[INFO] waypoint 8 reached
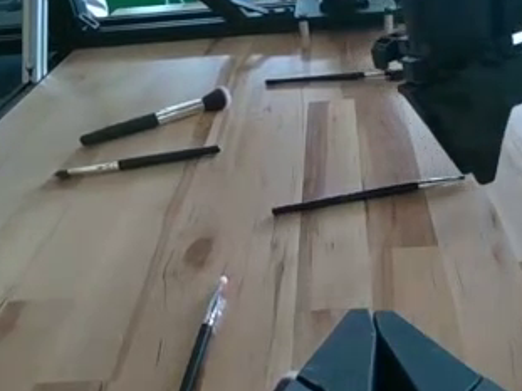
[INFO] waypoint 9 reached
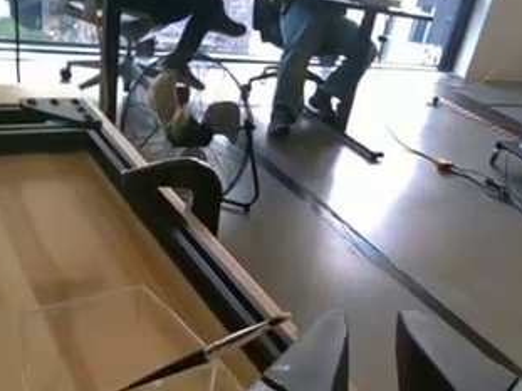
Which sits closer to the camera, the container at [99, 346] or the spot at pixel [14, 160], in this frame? The container at [99, 346]
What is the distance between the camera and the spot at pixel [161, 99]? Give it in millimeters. Approximately 2108 mm
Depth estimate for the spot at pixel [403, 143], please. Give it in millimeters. Approximately 3477 mm
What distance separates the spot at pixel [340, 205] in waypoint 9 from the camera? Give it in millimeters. Approximately 2540 mm
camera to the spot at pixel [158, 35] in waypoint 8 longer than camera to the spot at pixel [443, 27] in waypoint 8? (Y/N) Y
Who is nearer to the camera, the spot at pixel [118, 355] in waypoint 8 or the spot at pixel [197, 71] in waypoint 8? The spot at pixel [118, 355] in waypoint 8
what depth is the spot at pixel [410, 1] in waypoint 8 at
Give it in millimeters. Approximately 318 mm
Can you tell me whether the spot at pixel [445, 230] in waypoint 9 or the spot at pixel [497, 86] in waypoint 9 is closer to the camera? The spot at pixel [445, 230] in waypoint 9
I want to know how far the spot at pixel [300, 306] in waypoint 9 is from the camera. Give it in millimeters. Approximately 1820 mm
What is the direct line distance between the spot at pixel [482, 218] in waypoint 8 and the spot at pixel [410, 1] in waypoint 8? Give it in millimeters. Approximately 144 mm
